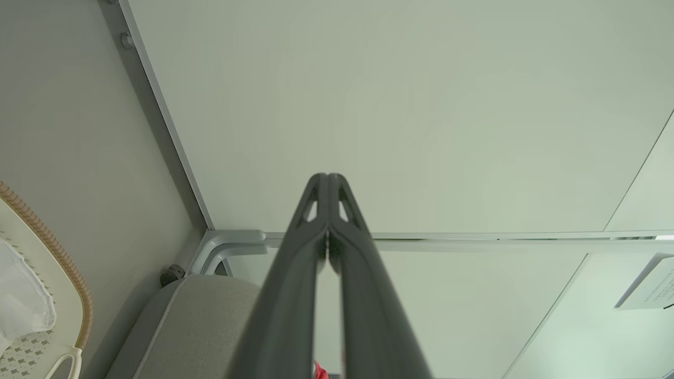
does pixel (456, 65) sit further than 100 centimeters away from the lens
No.

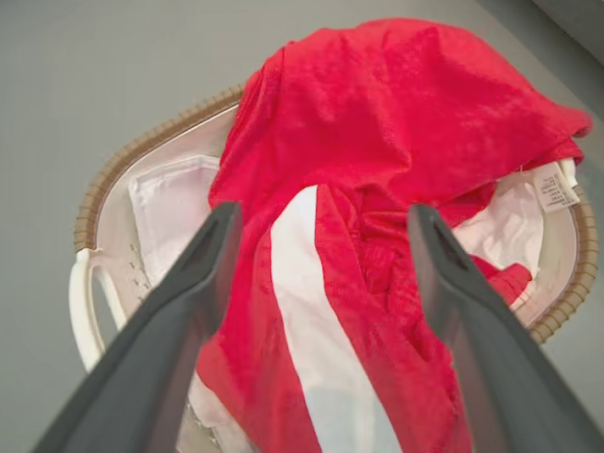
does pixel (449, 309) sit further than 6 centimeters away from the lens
Yes.

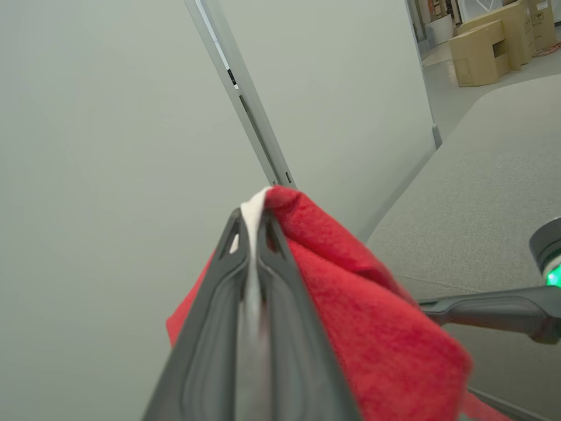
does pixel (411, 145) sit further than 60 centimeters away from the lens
Yes.

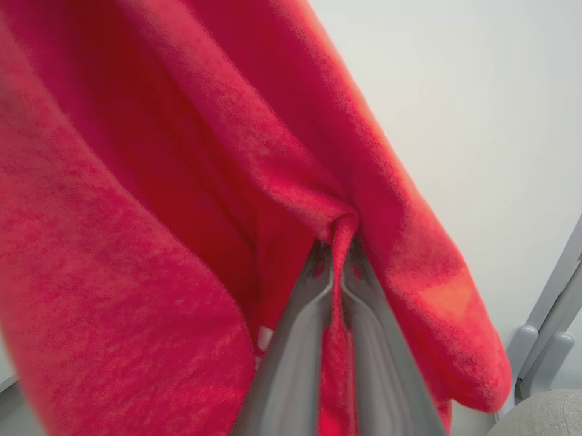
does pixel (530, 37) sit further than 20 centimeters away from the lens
Yes.

